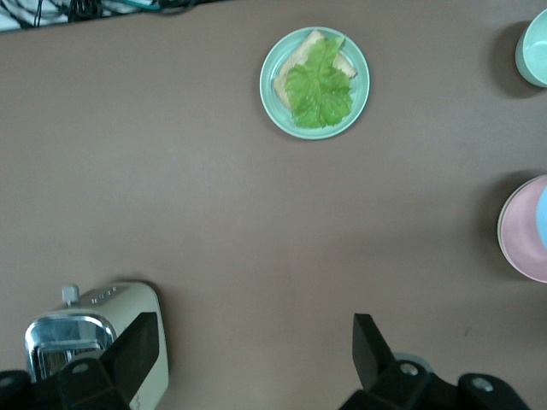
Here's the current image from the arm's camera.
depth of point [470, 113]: 60.4 cm
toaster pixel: [94, 333]
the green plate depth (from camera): 60.6 cm
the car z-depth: not in the image
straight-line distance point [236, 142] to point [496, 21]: 51.5 cm
